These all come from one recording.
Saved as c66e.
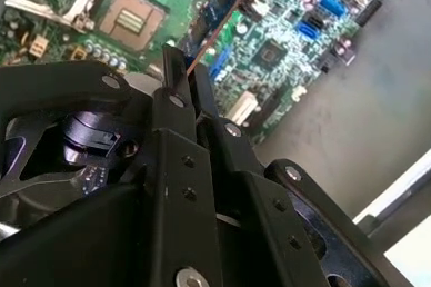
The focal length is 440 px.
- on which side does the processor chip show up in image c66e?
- Left
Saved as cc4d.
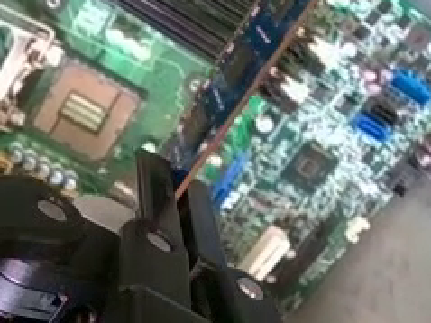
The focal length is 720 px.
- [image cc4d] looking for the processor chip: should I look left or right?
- Left
